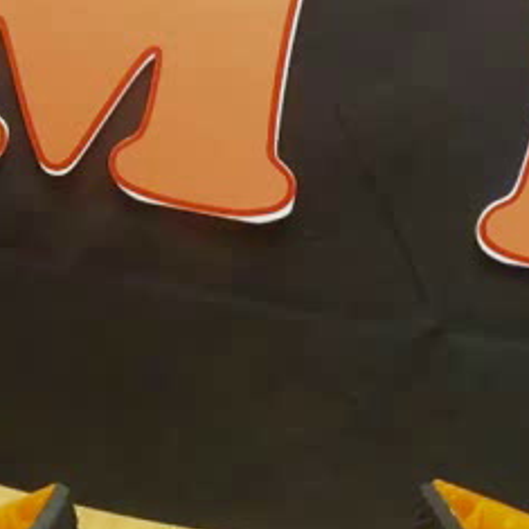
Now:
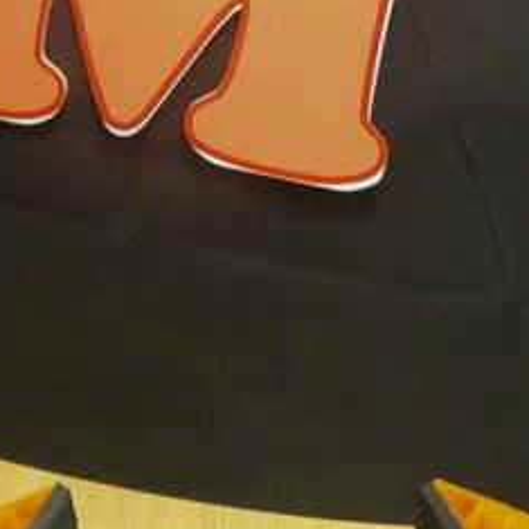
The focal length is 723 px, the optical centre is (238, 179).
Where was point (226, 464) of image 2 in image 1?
[172, 483]
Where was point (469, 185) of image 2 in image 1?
[380, 215]
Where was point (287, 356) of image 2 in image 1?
[219, 379]
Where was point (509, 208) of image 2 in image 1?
[423, 236]
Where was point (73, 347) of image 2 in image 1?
[25, 369]
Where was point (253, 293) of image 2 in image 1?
[182, 319]
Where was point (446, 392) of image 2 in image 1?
[377, 415]
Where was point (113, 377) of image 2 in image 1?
[63, 397]
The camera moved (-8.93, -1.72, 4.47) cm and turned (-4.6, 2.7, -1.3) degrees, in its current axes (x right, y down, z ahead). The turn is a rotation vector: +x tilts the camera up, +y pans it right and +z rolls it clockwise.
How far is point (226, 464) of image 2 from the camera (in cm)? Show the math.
Same point in image 1: (172, 483)
Lens distortion: too large to triangulate
Depth ~ 61.6 cm
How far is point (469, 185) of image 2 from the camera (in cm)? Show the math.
Same point in image 1: (380, 215)
Lens distortion: too large to triangulate
Depth ~ 53.0 cm
